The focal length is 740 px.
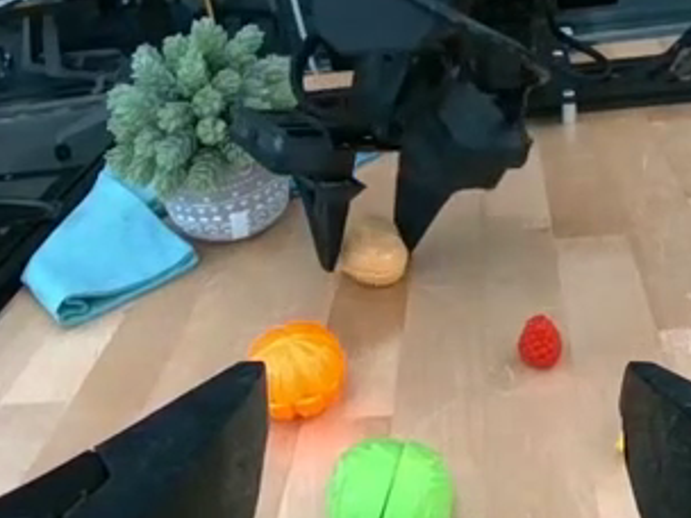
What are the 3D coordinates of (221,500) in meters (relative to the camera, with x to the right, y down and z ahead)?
(-0.014, 0.028, 0.084)

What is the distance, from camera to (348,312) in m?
0.45

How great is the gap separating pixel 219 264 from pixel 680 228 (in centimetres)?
31.1

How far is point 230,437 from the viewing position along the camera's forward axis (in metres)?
0.09

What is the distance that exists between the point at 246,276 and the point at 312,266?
0.05 m

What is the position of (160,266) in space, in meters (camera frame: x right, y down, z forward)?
(-0.127, 0.006, 0.516)

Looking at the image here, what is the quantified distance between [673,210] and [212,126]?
310 mm

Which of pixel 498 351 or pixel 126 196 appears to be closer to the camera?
pixel 498 351

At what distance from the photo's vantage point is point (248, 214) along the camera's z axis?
1.728 ft

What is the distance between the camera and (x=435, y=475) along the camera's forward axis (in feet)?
0.95

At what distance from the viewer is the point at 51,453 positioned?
0.39 m

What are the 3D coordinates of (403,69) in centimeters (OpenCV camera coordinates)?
(3.0, -9.8, 38.1)

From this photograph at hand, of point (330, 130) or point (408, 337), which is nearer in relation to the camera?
point (330, 130)

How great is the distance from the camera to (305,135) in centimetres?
38.6

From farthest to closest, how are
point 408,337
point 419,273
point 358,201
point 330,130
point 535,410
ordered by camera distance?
point 358,201 > point 419,273 > point 408,337 > point 330,130 > point 535,410

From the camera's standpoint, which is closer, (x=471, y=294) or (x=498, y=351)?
(x=498, y=351)

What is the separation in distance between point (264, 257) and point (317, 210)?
107mm

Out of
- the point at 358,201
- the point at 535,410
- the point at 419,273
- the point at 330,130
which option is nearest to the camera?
the point at 535,410

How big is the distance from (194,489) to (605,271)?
40.2 cm

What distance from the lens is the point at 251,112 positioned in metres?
0.40

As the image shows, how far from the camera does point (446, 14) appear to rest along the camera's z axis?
0.33 meters

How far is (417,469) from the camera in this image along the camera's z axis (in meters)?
0.29

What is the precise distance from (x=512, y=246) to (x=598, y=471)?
192mm
